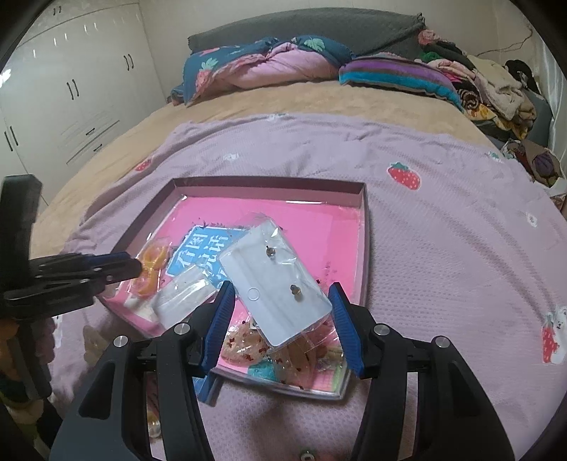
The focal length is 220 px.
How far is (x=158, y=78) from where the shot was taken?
1898 mm

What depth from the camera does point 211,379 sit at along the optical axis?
13.8 centimetres

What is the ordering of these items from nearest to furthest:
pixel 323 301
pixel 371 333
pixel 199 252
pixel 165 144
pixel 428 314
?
pixel 371 333
pixel 323 301
pixel 428 314
pixel 199 252
pixel 165 144

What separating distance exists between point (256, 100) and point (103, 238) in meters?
0.776

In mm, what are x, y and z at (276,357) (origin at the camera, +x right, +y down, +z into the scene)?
(-3, 91, 140)

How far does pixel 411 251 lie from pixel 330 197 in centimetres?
12.1

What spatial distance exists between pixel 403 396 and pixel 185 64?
1.566m

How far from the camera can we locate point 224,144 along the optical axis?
0.440 m

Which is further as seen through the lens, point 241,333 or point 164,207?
point 164,207

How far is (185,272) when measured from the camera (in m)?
0.211

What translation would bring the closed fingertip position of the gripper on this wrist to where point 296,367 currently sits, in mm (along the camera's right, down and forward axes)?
(9, 60, 6)

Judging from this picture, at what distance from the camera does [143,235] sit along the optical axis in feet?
0.926

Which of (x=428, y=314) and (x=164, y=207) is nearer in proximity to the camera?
(x=428, y=314)

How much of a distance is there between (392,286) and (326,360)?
3.69 inches

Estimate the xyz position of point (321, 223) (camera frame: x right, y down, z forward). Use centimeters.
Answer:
(4.8, -1.2, 25.7)

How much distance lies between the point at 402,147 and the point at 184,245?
0.418 meters

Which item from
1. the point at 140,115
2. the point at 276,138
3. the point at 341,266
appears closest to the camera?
the point at 341,266

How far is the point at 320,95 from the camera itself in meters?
0.702

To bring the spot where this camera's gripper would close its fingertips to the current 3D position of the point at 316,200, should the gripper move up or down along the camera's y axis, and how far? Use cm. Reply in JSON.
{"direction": "up", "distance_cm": 7.9}

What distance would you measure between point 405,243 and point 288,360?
173 millimetres

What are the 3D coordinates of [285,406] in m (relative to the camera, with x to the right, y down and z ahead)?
(0.003, 0.136, 0.130)

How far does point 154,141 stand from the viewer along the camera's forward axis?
681 mm

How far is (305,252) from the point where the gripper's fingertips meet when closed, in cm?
10.7

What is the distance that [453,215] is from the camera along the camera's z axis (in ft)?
0.732

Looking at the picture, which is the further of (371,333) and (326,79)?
(326,79)

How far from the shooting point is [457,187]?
10.21 inches

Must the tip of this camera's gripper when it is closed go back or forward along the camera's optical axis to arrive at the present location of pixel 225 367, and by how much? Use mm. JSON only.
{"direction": "forward", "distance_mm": 25}
